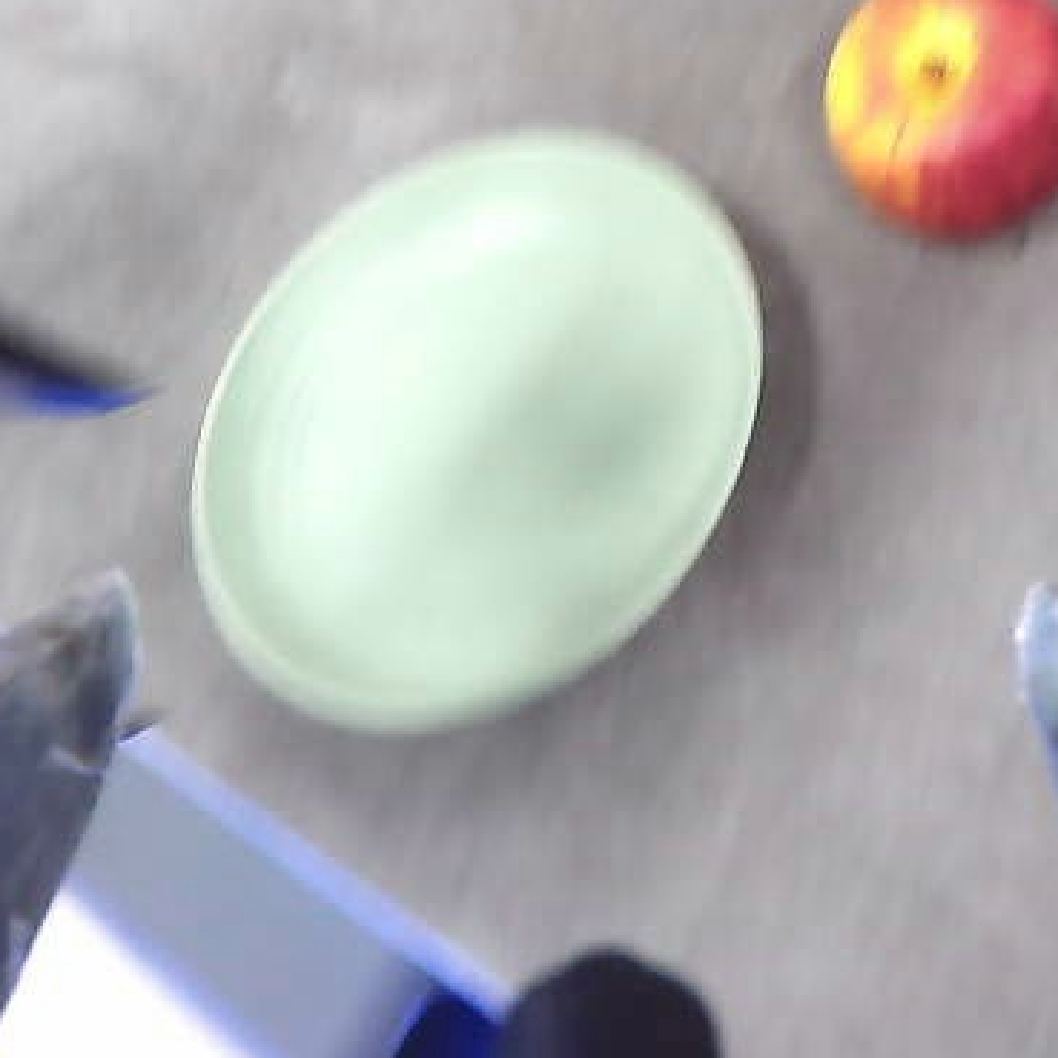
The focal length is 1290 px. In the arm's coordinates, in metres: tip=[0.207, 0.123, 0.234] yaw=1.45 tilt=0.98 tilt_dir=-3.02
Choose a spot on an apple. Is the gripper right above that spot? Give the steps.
Apple: at (956, 81)
Spot straight below the gripper: (897, 957)
Error right in the image ≈ 0.052 m
Error up in the image ≈ 0.205 m
Image right, in the arm's axes = (cos(yaw), sin(yaw)) = (cos(1.45), sin(1.45)) = (0.121, 0.993)
Image up, in the arm's axes = (-sin(yaw), cos(yaw)) = (-0.993, 0.121)
Move = error right × image right + error up × image up = 0.052 × (0.121, 0.993) + 0.205 × (-0.993, 0.121) = (-0.197, 0.076) m
Goal = tip + move = (0.207, 0.123) + (-0.197, 0.076) = (0.010, 0.199) m
Distance to move = √((-0.197)² + 0.076²) = 0.211 m
Lined up (within 0.02 m)? 0.211 ≥ 0.02, so no
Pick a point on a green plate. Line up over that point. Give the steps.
Green plate: at (480, 420)
Spot straight below the gripper: (897, 957)
Error right in the image ≈ -0.119 m
Error up in the image ≈ 0.172 m
Image right, in the arm's axes = (cos(yaw), sin(yaw)) = (cos(1.45), sin(1.45)) = (0.121, 0.993)
Image up, in the arm's axes = (-sin(yaw), cos(yaw)) = (-0.993, 0.121)
Move = error right × image right + error up × image up = -0.119 × (0.121, 0.993) + 0.172 × (-0.993, 0.121) = (-0.185, -0.097) m
Goal = tip + move = (0.207, 0.123) + (-0.185, -0.097) = (0.022, 0.026) m
Distance to move = √((-0.185)² + (-0.097)²) = 0.209 m
Lined up to begin with (within 0.02 m)? 0.209 ≥ 0.02, so no
